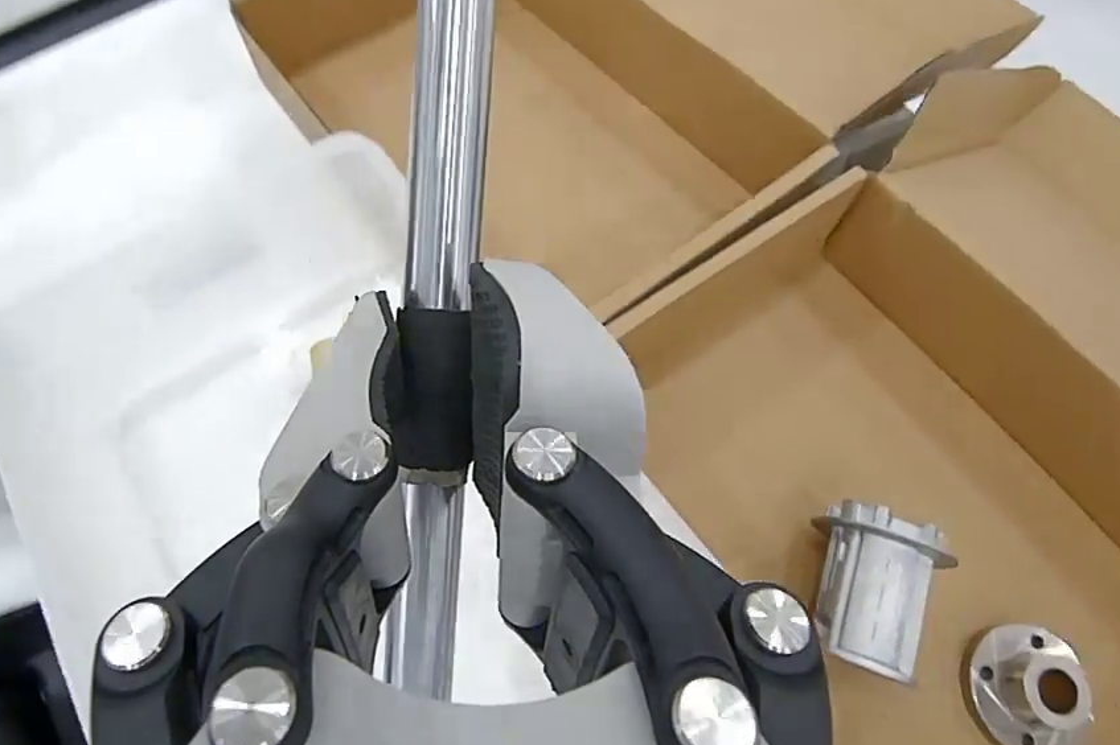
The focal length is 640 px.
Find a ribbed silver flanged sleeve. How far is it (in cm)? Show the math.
Position in the image: (881, 585)
Edges: (840, 659), (895, 517)
Apparent span = √((895 - 840)² + (659 - 517)²) = 152 px
True span ≈ 6.3 cm
Distance from the camera = focal length × true span / apparent span = 640 × 6.3 / 152 = 26.5 cm
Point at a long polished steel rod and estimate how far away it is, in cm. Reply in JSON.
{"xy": [456, 3], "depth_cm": 12.1}
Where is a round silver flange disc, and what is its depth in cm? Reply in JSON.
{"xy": [1028, 683], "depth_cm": 24.5}
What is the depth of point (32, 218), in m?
0.41
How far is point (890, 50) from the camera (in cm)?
43.6
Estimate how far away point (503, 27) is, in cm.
47.9
